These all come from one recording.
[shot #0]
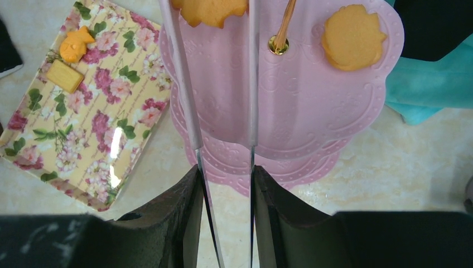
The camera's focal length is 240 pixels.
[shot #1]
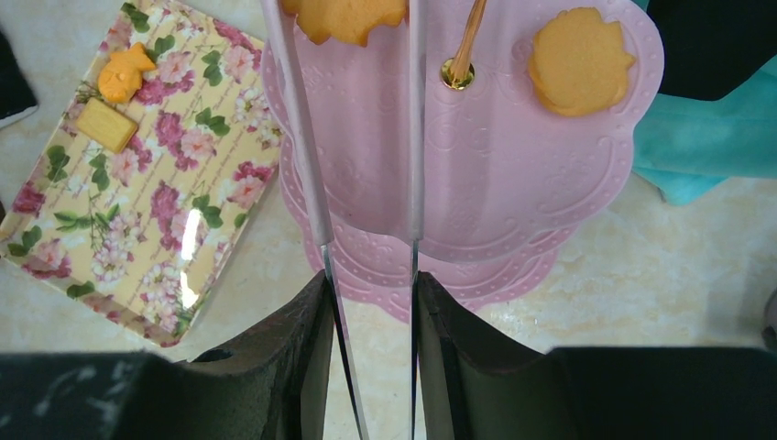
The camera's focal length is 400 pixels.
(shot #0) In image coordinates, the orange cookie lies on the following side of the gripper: right.
